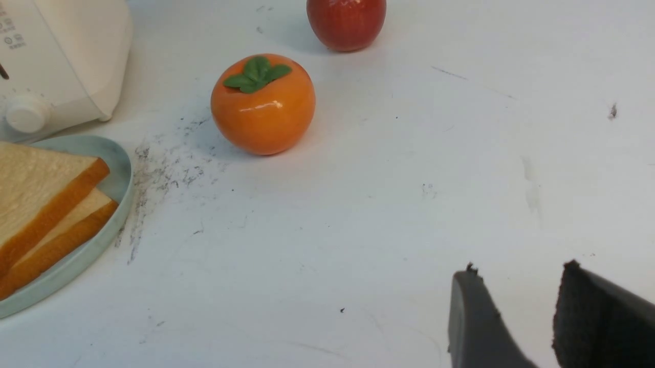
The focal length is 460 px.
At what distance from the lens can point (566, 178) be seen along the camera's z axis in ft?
1.03

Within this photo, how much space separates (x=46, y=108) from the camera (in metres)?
0.42

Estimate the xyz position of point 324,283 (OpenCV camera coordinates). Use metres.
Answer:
(-0.008, 0.056, 0.284)

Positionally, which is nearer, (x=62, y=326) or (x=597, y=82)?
(x=62, y=326)

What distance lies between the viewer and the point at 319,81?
46.8 cm

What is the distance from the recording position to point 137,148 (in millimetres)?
435

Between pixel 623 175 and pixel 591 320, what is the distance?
24.5 cm

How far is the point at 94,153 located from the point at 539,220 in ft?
1.20

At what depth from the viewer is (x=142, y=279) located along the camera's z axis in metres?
0.31

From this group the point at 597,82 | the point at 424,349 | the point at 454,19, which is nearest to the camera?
the point at 424,349

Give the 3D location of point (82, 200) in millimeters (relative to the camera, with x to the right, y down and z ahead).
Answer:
(-192, 6, 351)

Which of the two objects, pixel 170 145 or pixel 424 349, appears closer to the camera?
pixel 424 349

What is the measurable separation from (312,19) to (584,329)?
429 millimetres

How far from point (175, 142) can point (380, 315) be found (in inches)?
10.59

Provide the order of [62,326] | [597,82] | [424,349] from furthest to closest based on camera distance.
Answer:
1. [597,82]
2. [62,326]
3. [424,349]

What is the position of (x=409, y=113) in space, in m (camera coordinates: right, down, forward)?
(0.062, -0.069, 0.400)

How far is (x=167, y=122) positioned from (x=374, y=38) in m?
0.23

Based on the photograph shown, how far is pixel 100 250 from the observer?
335 mm

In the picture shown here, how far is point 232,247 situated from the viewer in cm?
32.1

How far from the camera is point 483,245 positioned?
0.933 ft

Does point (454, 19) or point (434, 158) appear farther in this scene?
point (454, 19)

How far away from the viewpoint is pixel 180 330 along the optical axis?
10.98 inches

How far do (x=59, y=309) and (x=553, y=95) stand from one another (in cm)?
39.9
